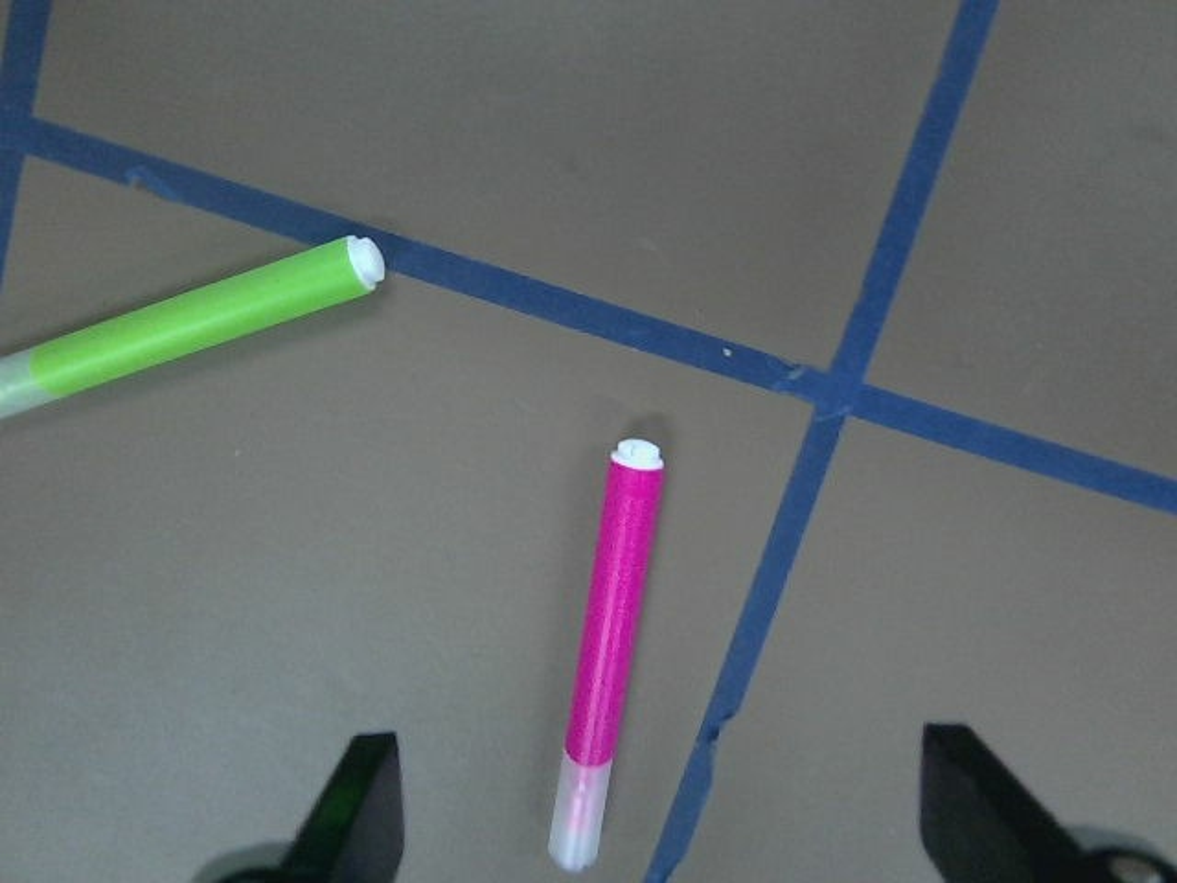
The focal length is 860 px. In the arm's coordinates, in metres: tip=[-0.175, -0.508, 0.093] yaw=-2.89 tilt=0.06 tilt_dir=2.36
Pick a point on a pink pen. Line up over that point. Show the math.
Pink pen: pixel (635, 470)
Where the gripper would land: (625, 595)
Offset right in the image ≈ 0.003 m
Offset up in the image ≈ 0.037 m
Image right, in the arm's axes = (cos(yaw), sin(yaw)) = (cos(-2.89), sin(-2.89)) = (-0.969, -0.249)
Image up, in the arm's axes = (-sin(yaw), cos(yaw)) = (0.249, -0.969)
Move = offset right * image right + offset up * image up = 0.003 * (-0.969, -0.249) + 0.037 * (0.249, -0.969) = (0.006, -0.037) m
Target = tip + move = (-0.175, -0.508) + (0.006, -0.037) = (-0.169, -0.545) m
Distance to move = sqrt(0.006^2 + (-0.037)^2) = 0.037 m
Lined up before the move (within 0.02 m)? 0.037 >= 0.02, so no
